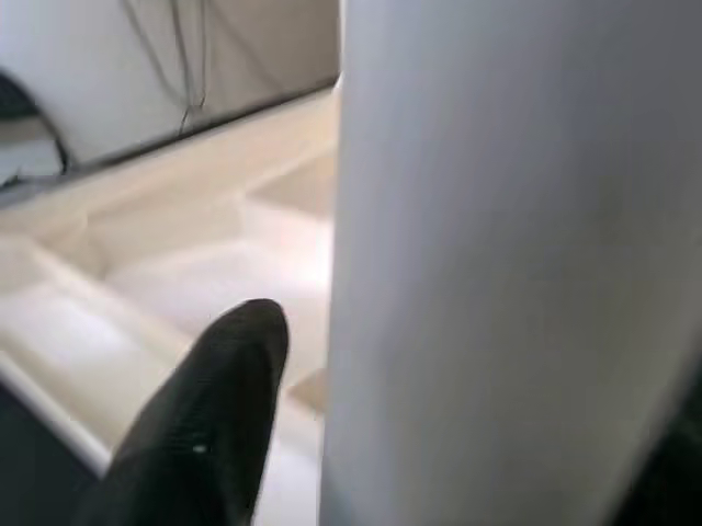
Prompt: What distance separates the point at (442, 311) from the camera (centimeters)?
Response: 5.0 centimeters.

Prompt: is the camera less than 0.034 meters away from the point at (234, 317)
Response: No.

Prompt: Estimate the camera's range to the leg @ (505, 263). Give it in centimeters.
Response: 4.7 centimeters.

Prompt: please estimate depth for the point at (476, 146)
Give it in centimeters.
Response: 4.3 centimeters.

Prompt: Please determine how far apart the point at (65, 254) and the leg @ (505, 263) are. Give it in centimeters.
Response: 29.4 centimeters.

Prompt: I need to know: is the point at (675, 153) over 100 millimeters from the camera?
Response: No.

